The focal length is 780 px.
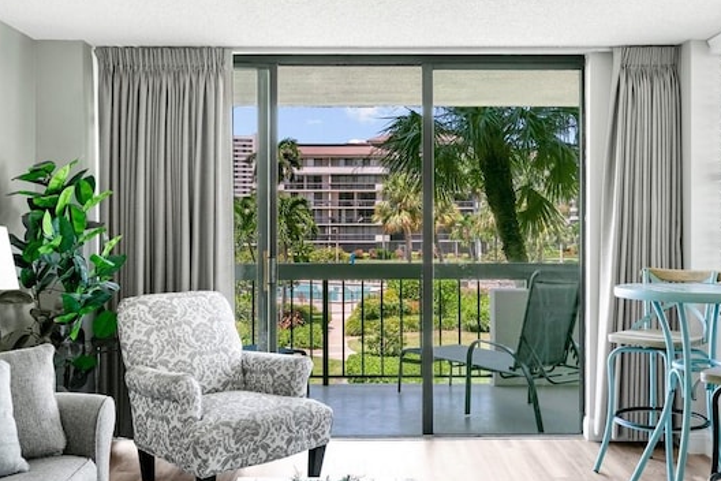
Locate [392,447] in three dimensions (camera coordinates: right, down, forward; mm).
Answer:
(189, 1217, 4613)

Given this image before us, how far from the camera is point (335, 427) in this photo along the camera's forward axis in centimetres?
494

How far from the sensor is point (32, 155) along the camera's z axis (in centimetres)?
456

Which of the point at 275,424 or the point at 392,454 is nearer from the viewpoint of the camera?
the point at 275,424

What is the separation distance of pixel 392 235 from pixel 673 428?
203 centimetres

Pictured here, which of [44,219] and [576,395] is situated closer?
[44,219]

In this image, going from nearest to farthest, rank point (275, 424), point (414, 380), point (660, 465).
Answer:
point (275, 424)
point (660, 465)
point (414, 380)

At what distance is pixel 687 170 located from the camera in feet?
15.0

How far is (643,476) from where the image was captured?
4.10 meters

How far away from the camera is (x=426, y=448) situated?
4.59m

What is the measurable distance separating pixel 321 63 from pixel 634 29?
1.84 metres

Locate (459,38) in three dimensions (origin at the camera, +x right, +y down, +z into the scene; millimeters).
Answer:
(570, -1159, 4475)

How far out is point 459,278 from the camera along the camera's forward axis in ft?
16.0

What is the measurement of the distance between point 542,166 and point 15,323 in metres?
3.23

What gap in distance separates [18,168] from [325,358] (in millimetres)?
2289

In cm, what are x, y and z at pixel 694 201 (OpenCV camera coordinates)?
(195, -23, 453)

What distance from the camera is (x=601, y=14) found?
12.9ft

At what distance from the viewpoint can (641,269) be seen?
4.64 meters

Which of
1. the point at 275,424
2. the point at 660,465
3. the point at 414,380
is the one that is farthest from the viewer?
the point at 414,380

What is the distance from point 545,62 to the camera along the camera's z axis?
4.85 metres

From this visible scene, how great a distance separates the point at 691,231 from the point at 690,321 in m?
0.53

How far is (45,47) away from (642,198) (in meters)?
3.62

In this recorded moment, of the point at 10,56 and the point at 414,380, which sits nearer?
the point at 10,56
